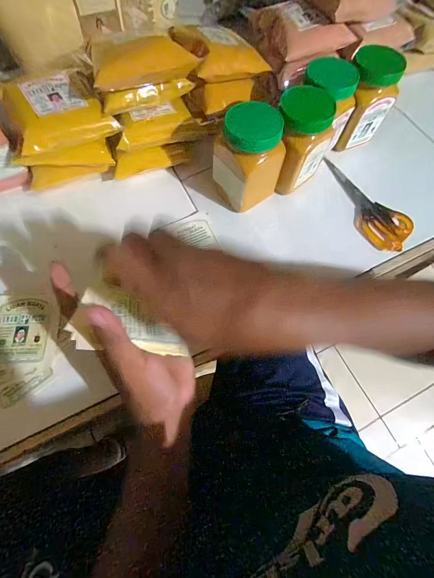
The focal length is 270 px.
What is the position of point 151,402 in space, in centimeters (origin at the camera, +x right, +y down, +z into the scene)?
(-5.1, 8.9, 21.3)

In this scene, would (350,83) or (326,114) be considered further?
(350,83)

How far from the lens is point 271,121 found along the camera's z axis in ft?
0.962

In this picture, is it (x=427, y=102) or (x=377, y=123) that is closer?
(x=377, y=123)

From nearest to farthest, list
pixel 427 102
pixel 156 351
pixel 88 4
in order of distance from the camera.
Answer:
pixel 156 351, pixel 88 4, pixel 427 102

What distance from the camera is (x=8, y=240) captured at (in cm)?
33.8

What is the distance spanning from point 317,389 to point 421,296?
0.775 feet

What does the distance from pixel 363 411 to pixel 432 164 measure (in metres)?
0.872

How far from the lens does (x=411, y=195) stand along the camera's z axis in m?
0.487

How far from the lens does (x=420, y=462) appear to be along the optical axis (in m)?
0.925

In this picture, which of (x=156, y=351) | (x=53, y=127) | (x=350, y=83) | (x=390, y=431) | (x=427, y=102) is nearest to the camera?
(x=156, y=351)

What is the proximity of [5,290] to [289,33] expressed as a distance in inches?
19.52

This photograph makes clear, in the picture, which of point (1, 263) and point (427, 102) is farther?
point (427, 102)

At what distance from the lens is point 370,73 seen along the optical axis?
349 millimetres

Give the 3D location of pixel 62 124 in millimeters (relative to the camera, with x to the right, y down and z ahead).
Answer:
(-172, -183, 303)

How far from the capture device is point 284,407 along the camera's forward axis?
438mm

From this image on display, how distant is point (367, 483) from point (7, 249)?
456 mm

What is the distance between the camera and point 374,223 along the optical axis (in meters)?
0.366

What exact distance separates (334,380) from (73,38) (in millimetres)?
1164

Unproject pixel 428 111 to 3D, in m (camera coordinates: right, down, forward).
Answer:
(0.419, -0.351, 0.540)

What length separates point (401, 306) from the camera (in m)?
0.319

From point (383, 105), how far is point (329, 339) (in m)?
0.324

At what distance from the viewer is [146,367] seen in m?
0.208
